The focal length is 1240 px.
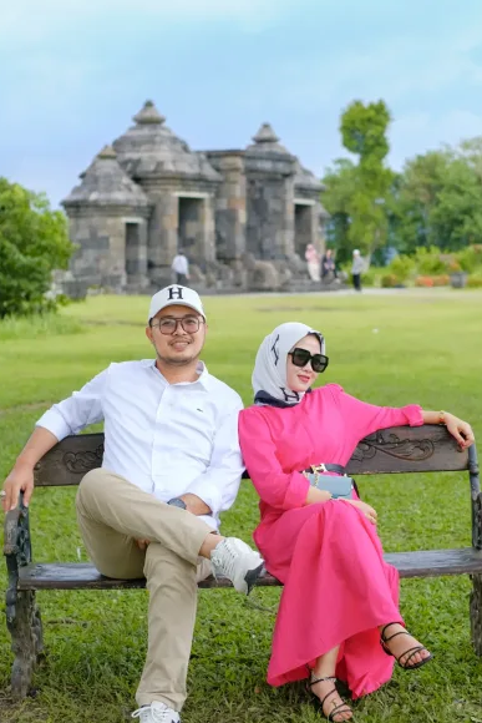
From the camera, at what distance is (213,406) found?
4591 mm

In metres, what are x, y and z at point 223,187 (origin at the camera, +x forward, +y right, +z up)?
(44.03, -0.62, 6.20)

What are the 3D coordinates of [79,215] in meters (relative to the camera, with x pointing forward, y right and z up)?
(39.25, -5.14, 4.64)

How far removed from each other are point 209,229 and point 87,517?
124ft

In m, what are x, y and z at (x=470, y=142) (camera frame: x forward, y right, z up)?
(78.83, 14.72, 14.02)

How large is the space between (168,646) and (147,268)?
37.1m

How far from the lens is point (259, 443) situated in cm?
460

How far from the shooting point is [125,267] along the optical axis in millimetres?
39922

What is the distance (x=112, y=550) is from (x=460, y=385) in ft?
32.3

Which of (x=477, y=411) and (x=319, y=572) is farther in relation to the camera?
(x=477, y=411)

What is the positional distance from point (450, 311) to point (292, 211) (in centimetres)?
1859

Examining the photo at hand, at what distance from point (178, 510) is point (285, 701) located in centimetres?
85

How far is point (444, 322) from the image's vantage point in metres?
24.7

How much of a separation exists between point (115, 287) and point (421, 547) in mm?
32305

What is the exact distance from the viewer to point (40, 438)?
4726 mm

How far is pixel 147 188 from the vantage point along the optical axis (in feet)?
133

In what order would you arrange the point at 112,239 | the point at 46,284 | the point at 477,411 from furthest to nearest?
1. the point at 112,239
2. the point at 46,284
3. the point at 477,411

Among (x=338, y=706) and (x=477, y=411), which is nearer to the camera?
(x=338, y=706)

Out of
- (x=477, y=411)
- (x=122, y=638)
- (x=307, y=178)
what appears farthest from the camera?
(x=307, y=178)

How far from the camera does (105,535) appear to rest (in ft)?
14.5

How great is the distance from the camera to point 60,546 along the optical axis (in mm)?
6985

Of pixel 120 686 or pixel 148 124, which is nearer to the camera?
pixel 120 686

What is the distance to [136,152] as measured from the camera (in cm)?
4165
